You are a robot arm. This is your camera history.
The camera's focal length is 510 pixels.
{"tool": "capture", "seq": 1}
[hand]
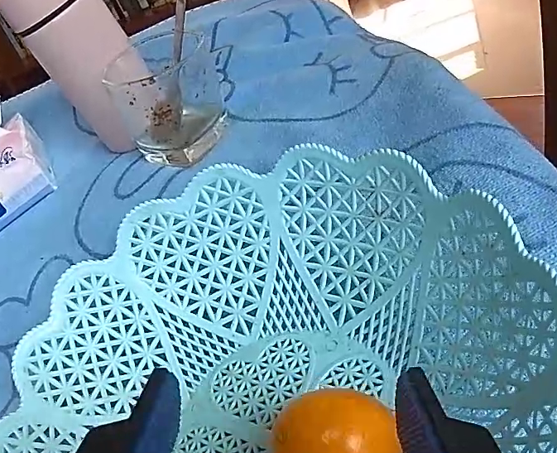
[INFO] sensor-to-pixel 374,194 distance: 19.7 centimeters
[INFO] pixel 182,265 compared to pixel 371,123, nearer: pixel 182,265
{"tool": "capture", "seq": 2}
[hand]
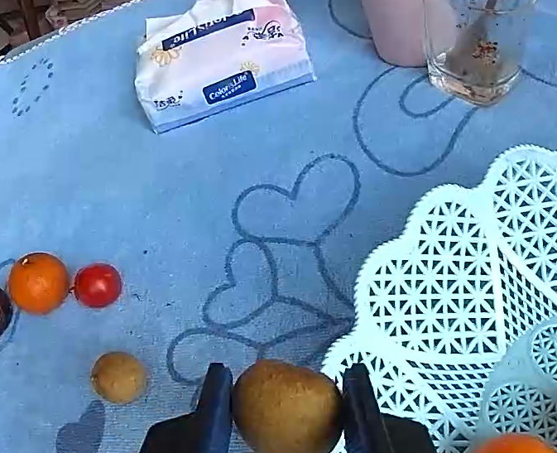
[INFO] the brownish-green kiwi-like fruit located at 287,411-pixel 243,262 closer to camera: the brownish-green kiwi-like fruit located at 287,411
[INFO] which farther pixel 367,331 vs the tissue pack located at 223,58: the tissue pack located at 223,58
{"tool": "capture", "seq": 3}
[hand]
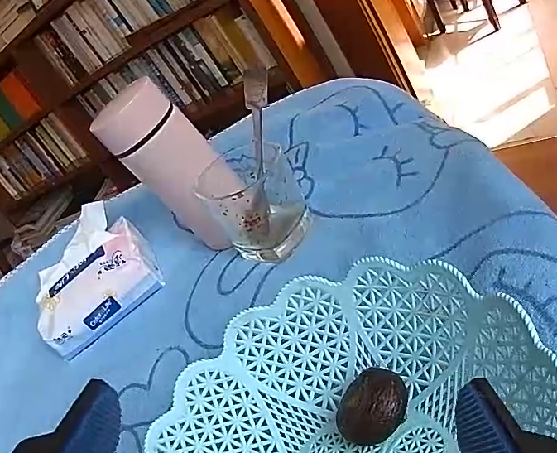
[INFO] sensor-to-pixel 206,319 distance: 38.6 centimeters
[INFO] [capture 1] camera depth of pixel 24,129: 38.9 centimeters
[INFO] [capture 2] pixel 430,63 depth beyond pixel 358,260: 6.6 centimeters
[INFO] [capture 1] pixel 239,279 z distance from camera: 22.9 centimeters
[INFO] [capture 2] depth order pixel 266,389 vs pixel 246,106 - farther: pixel 246,106
